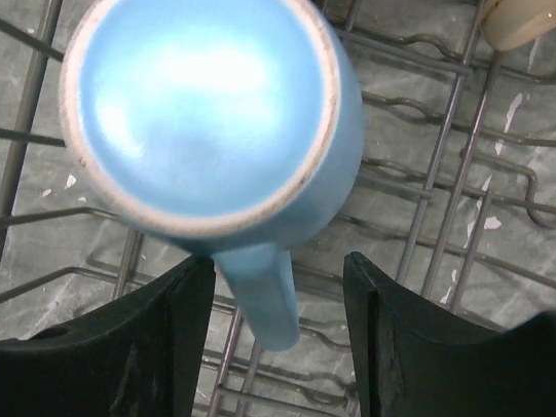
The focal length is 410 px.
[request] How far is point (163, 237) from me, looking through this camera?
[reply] ~8.6 centimetres
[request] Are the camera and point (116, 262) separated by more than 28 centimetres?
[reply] no
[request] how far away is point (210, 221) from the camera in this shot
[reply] ~8.2 centimetres
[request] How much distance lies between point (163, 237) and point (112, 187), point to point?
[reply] ~1.4 centimetres
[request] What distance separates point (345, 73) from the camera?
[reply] ~8.3 centimetres
